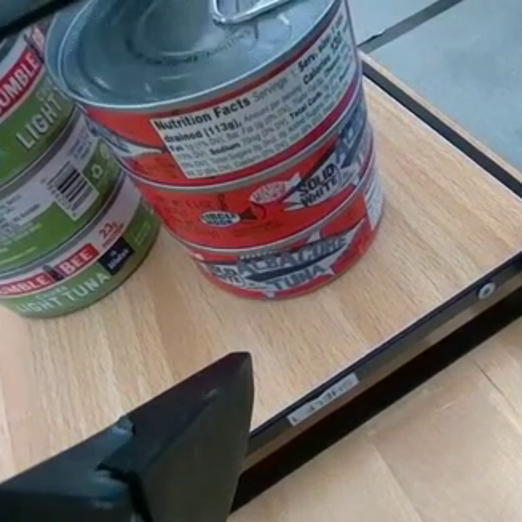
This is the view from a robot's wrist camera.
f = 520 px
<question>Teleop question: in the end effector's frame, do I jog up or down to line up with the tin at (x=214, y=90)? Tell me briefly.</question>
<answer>Move up.</answer>
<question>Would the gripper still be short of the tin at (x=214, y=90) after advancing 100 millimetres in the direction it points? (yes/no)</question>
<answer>No</answer>
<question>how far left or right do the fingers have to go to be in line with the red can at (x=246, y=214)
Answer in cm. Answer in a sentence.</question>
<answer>The horizontal offset in the image from the tool tip to the red can at (x=246, y=214) is 3.9 centimetres to the left.</answer>
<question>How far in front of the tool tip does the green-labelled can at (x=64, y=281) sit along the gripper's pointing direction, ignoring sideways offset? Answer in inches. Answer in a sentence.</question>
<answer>In the gripper's forward direction, the gap from the tips to the green-labelled can at (x=64, y=281) measures 4.2 inches.</answer>
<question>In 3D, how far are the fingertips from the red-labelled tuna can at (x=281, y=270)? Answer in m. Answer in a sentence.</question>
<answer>Measured from the fingertips, the red-labelled tuna can at (x=281, y=270) is 0.086 metres away.</answer>
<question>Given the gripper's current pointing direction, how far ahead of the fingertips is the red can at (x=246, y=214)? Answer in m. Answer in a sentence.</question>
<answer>Ignoring sideways offset, the red can at (x=246, y=214) is ahead of the fingertips along the gripper's pointing direction by 0.066 metres.</answer>
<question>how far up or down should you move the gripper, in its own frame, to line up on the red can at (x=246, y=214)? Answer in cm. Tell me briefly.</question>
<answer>It's 2.0 centimetres up.</answer>
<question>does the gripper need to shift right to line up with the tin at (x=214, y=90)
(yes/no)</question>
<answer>No</answer>
